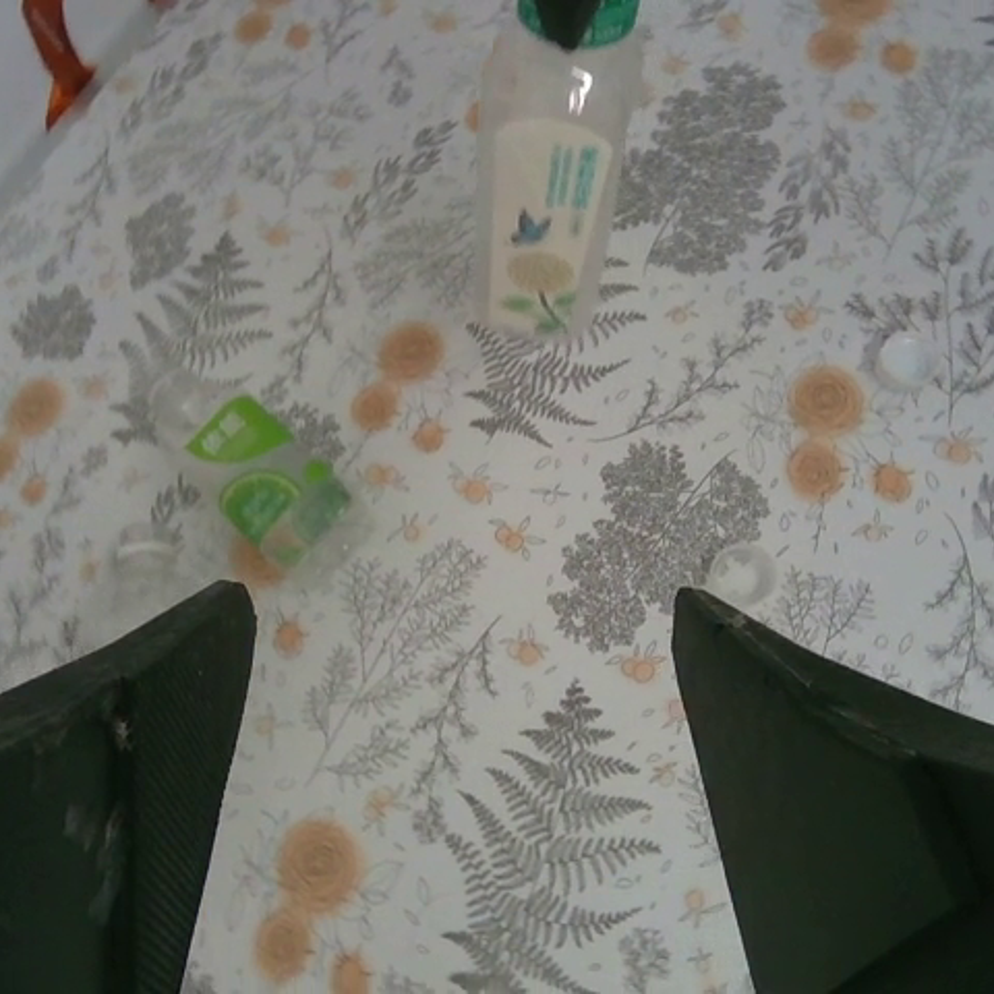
Q1. Is the small white cap at (908,361) closer to the image's left edge than to its right edge? Answer in JSON.
A1. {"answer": "no"}

Q2. If you subtract the horizontal image position of the small white cap at (908,361) from that of the labelled bottle at (564,77), measured from the left edge, is the result positive? Answer in JSON.
A2. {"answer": "no"}

Q3. Turn the image upside down: which of the labelled bottle at (564,77) or the small white cap at (908,361) would now appear higher? Answer in JSON.
A3. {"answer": "the small white cap"}

